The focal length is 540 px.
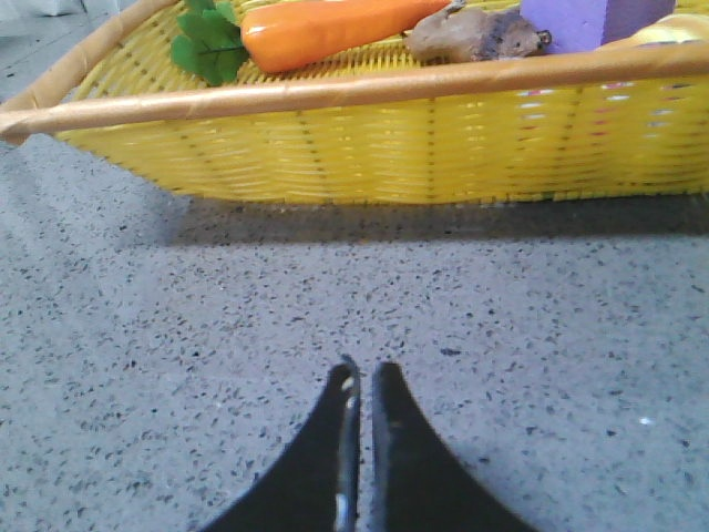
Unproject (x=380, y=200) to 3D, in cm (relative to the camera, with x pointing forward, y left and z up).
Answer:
(23.7, -0.9, 2.4)

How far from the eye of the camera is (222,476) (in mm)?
153

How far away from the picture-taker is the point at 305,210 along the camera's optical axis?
25.3 centimetres

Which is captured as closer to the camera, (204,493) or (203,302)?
(204,493)

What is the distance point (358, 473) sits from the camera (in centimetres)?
8.2

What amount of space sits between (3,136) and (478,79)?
0.167 metres

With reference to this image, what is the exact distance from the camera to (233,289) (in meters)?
0.214

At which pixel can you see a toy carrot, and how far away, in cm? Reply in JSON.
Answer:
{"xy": [331, 28], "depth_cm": 35.5}

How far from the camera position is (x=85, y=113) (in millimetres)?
190

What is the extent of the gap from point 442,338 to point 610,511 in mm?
68

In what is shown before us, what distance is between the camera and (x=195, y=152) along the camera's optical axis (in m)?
0.209

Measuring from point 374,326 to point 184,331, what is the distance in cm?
7.0

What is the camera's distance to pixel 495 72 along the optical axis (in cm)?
16.4

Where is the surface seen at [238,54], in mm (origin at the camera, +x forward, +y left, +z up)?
(361, 79, 132)

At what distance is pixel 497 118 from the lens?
183 millimetres

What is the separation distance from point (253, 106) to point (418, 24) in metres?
0.209

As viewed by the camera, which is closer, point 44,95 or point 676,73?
point 676,73

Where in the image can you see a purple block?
(587, 17)

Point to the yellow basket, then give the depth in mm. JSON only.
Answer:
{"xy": [389, 144], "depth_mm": 199}
